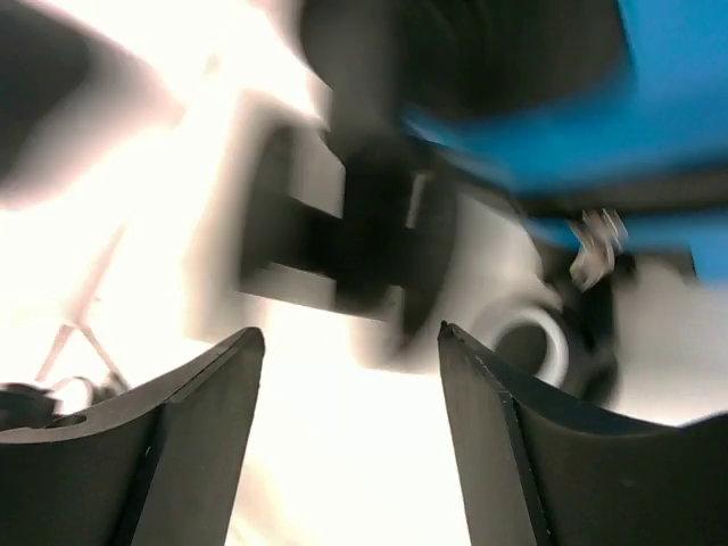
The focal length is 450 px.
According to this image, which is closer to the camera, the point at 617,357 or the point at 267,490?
the point at 617,357

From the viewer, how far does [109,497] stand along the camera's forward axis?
6.2 cm

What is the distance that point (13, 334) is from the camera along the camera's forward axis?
25.63 inches

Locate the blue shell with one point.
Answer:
[647, 104]

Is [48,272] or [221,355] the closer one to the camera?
[221,355]

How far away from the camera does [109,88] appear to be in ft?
0.34

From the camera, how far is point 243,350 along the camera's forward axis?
0.13 m

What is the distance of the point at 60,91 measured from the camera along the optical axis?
104mm

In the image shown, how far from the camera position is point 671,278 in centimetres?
21.5

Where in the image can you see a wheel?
(532, 341)

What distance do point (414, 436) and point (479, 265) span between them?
0.370 ft

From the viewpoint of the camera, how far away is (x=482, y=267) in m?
0.28

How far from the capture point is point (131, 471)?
6.8 cm

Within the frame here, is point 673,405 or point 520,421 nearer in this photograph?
point 520,421

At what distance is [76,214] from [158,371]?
34.2cm

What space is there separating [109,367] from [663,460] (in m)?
0.63

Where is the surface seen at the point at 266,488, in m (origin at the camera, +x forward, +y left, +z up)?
(0.327, 0.073, -0.156)

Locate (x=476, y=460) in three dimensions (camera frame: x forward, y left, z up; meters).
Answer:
(0.103, -0.025, -0.042)
